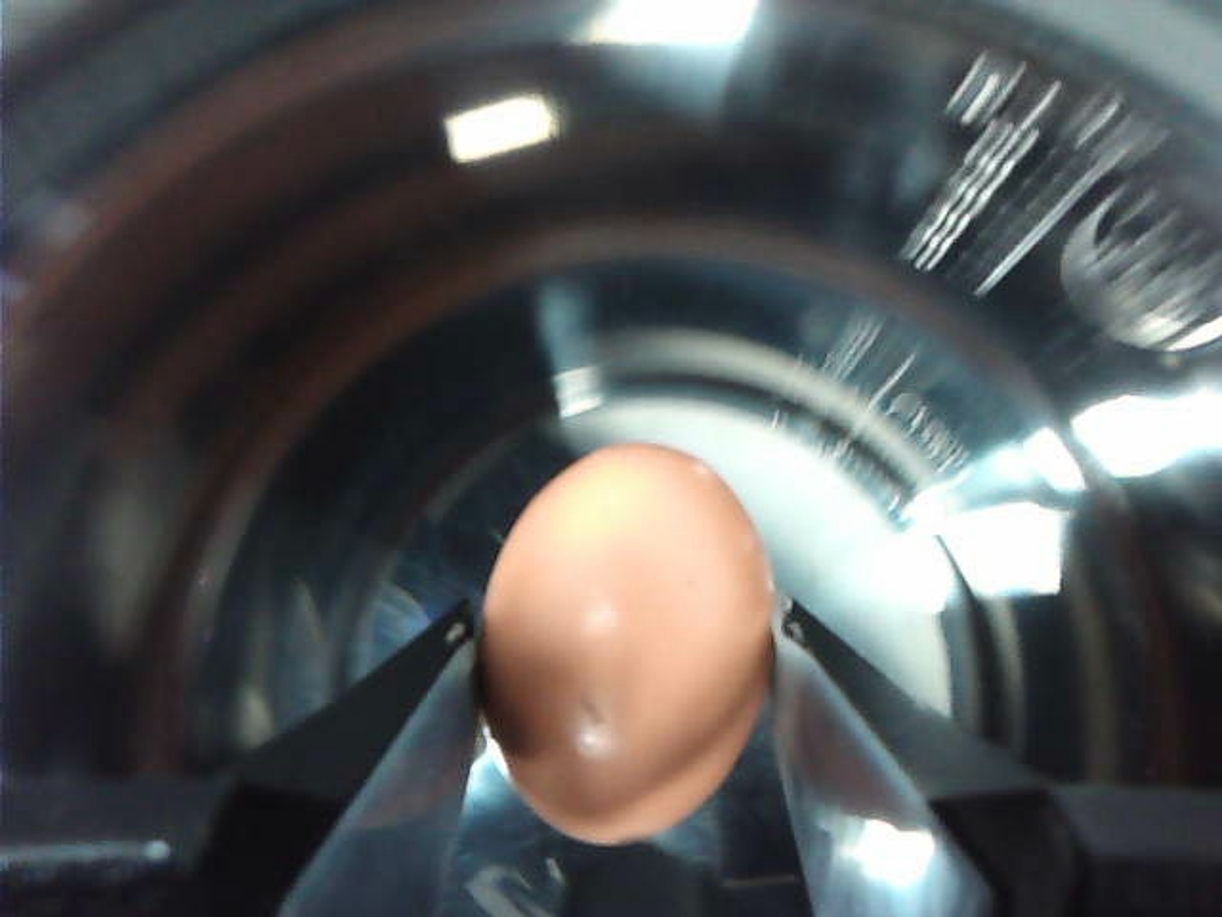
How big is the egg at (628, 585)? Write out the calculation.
True size: about 5.4 cm
Endpoints: (618, 842), (634, 443)
Size in pixels = sqrt((634 - 618)^2 + (842 - 443)^2) = 399 px
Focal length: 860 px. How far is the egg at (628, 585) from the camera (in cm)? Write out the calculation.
Distance from the camera = focal length * true size / size in pixels = 860 * 5.4 / 399 = 11.6 cm
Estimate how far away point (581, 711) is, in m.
0.105
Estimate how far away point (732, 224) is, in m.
0.176
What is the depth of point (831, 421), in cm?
20.9
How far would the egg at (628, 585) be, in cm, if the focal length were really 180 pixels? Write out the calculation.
Distance from the camera = focal length * true size / size in pixels = 180 * 5.4 / 399 = 2.4 cm
